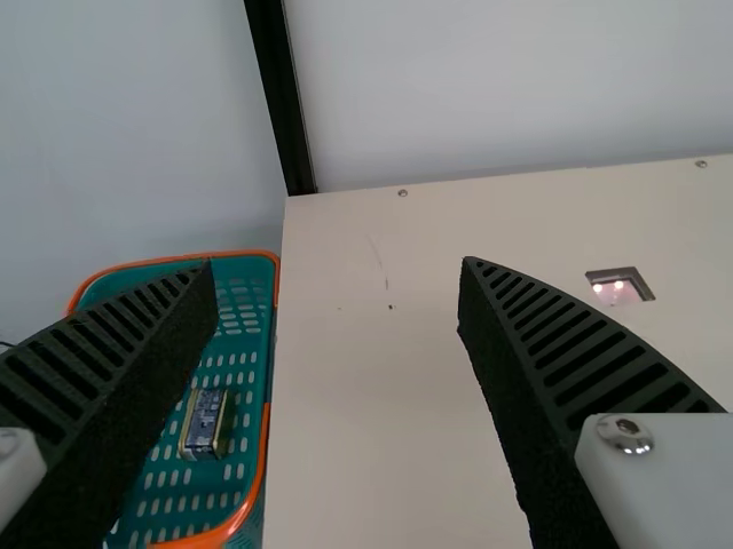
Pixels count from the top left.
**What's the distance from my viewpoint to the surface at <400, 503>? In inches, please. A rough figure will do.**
15 inches

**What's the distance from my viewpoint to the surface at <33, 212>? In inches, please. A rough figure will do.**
28 inches

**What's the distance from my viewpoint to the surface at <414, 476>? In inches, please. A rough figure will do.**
15 inches

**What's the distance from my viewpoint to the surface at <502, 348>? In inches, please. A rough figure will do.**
4 inches

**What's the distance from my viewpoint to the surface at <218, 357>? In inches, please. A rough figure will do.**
29 inches

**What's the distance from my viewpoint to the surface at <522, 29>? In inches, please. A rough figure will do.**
23 inches

